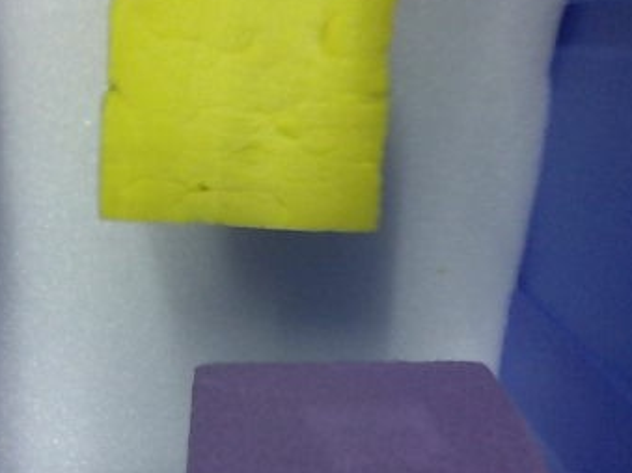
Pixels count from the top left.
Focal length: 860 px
Guess how far pixel (x=532, y=60) is from the lens. Give it in cm. Leave out the unit. -> 25.6
Find the distance between pixel (x=498, y=304) and the camera. Give it in cm. Leave out the unit. -> 27.6
How far would I have to move to get from pixel (x=532, y=60) to pixel (x=4, y=129) in a straight line? Give it in cm. Leave out the unit. -> 15.6
What is the distance between the camera and pixel (x=127, y=391)? Give it in cm. Leave out the unit. -> 27.4
Given pixel (x=144, y=267) and pixel (x=122, y=82), return the one closer to the camera. -> pixel (x=122, y=82)
Is the gap between the camera and pixel (x=4, y=129) smaller than 55 cm? (yes/no) -> Yes.
Find the depth of pixel (x=36, y=444). Give it in cm. Leave out the unit. -> 27.5
Based on this photo, what's the distance between pixel (x=144, y=267) and pixel (x=127, y=391)? Give it in cm. Leave out the unit. -> 4.2
